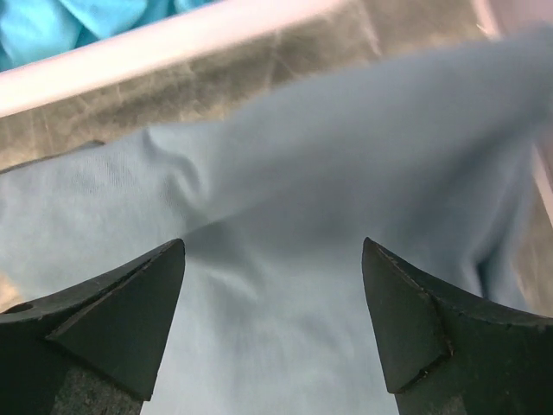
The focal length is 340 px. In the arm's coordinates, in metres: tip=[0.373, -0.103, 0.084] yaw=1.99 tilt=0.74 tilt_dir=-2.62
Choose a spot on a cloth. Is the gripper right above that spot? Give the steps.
Cloth: pixel (403, 151)
Where the gripper would land: (281, 228)
Offset right in the picture ≈ 0.067 m
Offset up in the picture ≈ 0.042 m
Picture right, in the arm's axes = (cos(yaw), sin(yaw)) = (cos(1.99), sin(1.99)) = (-0.407, 0.913)
Picture up, in the arm's axes = (-sin(yaw), cos(yaw)) = (-0.913, -0.407)
Move = offset right × picture right + offset up × picture up = 0.067 × (-0.407, 0.913) + 0.042 × (-0.913, -0.407) = (-0.066, 0.044) m
Goal = tip + move = (0.373, -0.103) + (-0.066, 0.044) = (0.307, -0.059) m
Length of the move = √((-0.066)² + 0.044²) = 0.079 m
Lined up (within 0.02 m)? 0.079 ≥ 0.02, so no
